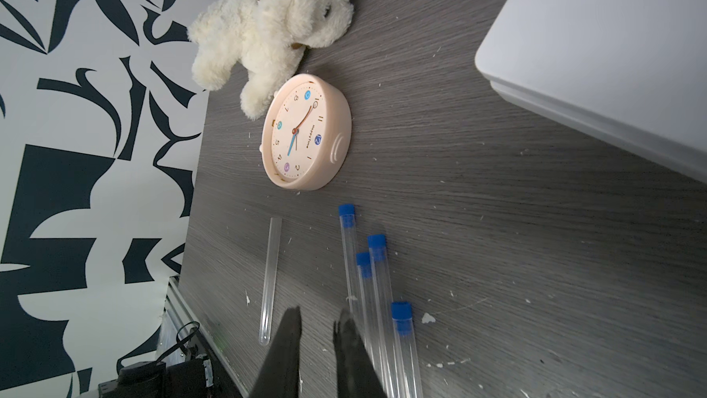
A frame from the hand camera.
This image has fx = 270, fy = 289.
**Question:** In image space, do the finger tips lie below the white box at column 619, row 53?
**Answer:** yes

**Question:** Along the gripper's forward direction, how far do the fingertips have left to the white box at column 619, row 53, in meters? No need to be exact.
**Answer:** 0.05 m

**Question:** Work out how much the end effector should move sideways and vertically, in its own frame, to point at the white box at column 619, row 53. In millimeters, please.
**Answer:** 117 mm to the right, then 79 mm up

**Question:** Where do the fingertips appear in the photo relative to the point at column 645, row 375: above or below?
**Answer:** above

